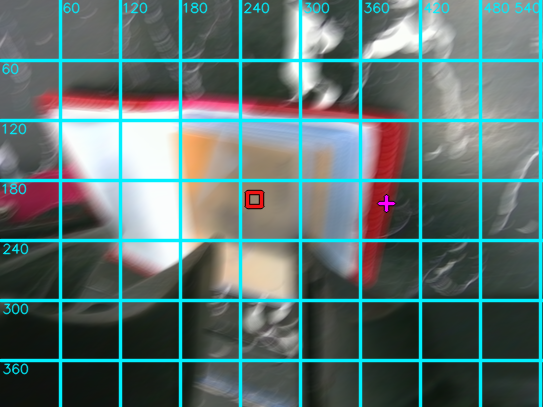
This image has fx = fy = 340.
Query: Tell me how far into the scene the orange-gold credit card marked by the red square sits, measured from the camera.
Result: 14.6 cm.
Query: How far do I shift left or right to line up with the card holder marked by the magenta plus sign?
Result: Right: 5.6 cm.
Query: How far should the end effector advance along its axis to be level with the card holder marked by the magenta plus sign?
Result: 0.7 cm.
